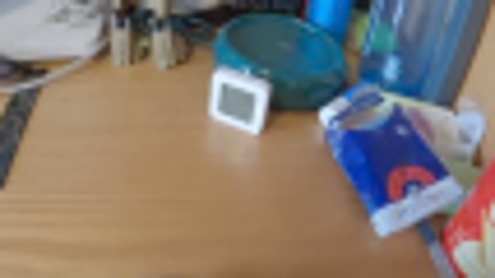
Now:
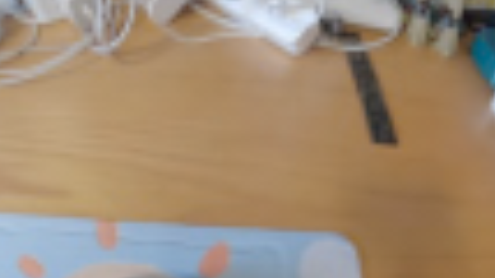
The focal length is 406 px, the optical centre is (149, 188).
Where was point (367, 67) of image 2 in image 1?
[26, 105]
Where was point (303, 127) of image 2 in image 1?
out of view
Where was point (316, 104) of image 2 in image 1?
out of view
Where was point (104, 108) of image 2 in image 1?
out of view
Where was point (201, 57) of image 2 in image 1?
out of view
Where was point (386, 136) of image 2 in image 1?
out of view
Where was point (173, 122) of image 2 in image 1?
out of view
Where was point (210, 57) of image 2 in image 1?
out of view
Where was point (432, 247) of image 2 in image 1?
out of view
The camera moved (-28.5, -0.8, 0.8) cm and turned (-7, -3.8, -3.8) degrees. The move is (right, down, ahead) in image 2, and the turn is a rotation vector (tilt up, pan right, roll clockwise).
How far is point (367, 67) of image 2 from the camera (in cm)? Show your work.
Same point in image 1: (26, 105)
Lens distortion: too large to triangulate
Depth by eye ≈ 33.0 cm
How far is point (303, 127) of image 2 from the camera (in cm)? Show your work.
Same point in image 1: out of view, so can't triangulate
Depth by eye ≈ 29.2 cm
